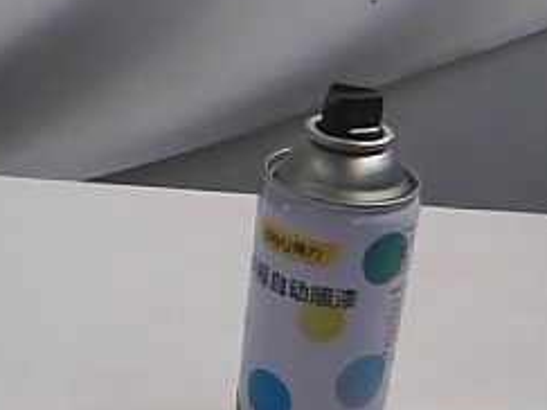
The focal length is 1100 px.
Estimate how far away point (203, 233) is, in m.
0.650
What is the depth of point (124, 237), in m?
0.632
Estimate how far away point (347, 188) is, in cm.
37.8
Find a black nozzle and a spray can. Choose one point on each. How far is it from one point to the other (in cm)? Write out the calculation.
Black nozzle: pixel (352, 113), depth ≈ 38.2 cm
Spray can: pixel (336, 224), depth ≈ 37.7 cm
Offset in the image plane ≈ 3.9 cm
Depth offset = 38.2 − 37.7 = 0.5 cm
Total distance = √(offset in the image plane² + depth offset²) = √(3.9² + 0.5²) = 3.9 cm
